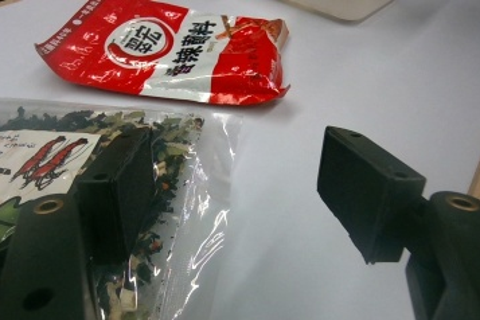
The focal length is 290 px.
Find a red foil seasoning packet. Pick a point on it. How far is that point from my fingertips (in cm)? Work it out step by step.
Where the fingertips would meet: pixel (232, 148), depth ≈ 10.8 cm
Red foil seasoning packet: pixel (140, 47), depth ≈ 28.3 cm
Ahead = object depth - fingertip depth = 28.3 - 10.8 = 17.5 cm
Right of the fingertips ≈ -8.1 cm
Down from the fingertips ≈ -10.6 cm
Total distance = √(ahead² + right² + down²) = √(17.5² + (-8.1)² + (-10.6)²) = 22.0 cm
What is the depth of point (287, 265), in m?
0.156
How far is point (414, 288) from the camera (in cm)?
7.0
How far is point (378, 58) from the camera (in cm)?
29.4
